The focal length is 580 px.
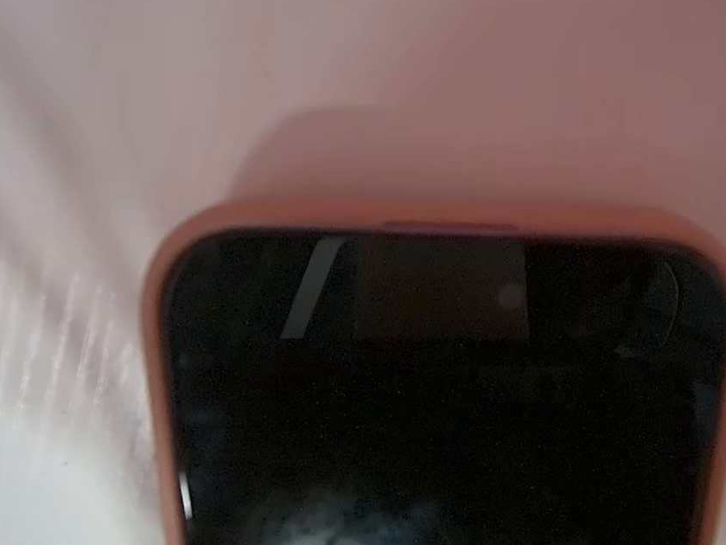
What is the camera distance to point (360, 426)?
7.3cm

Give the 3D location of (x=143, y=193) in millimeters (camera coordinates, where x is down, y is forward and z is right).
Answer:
(-10, 87, -30)

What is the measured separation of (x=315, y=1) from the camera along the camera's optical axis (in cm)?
7.5

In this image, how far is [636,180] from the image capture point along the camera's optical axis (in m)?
0.073

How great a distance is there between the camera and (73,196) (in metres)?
0.089

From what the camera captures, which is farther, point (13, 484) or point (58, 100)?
point (13, 484)

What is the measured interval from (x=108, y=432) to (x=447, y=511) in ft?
0.197

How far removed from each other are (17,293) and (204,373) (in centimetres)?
3.9

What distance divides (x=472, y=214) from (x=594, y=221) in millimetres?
16

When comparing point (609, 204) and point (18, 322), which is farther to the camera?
point (18, 322)

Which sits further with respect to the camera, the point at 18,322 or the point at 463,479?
the point at 18,322

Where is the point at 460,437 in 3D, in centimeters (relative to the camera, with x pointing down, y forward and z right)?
(2.0, 7.1, 1.3)

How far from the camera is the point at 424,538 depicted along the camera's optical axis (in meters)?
0.073

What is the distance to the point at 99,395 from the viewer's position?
99mm

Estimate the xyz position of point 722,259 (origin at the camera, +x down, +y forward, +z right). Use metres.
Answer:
(-0.002, 0.073, 0.049)

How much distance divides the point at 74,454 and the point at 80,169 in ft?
0.152

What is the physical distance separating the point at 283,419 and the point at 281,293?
0.049ft

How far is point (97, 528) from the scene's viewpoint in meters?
0.109

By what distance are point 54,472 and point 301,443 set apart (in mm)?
57

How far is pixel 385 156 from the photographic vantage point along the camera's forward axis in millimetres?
79

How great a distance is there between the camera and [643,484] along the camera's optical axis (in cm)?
6.8
